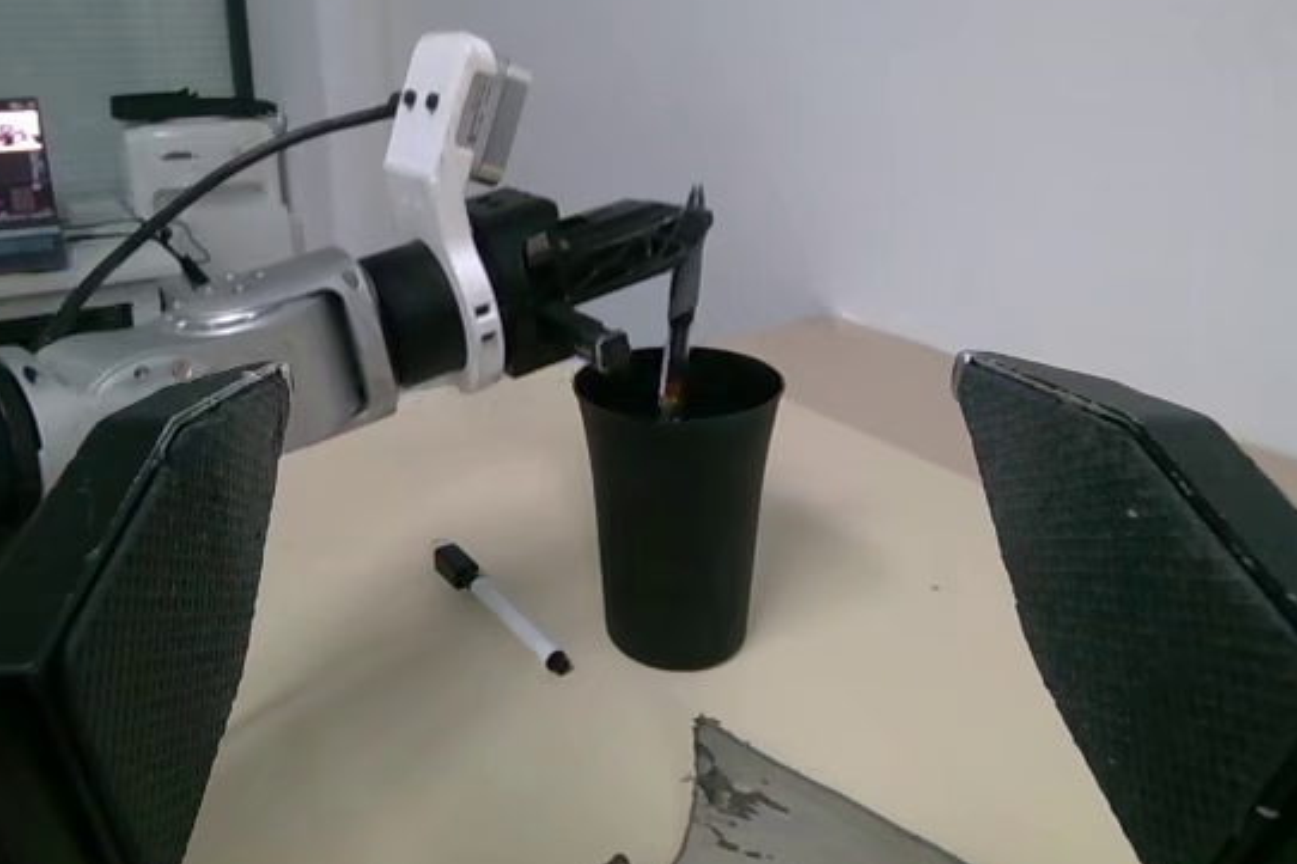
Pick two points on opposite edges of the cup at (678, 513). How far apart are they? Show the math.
True size ≈ 12.6 cm
Opposite edges: (678, 357), (678, 671)
Size in pixels = 671 - 357 = 314 px
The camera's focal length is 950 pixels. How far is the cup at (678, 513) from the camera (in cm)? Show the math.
Distance from the camera = focal length × true size / size in pixels = 950 × 12.6 / 314 = 38.1 cm
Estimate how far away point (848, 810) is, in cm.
28.8
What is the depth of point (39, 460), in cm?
23.1
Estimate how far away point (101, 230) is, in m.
1.33
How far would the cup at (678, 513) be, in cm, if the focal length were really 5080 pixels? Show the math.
Distance from the camera = focal length × true size / size in pixels = 5080 × 12.6 / 314 = 203.8 cm
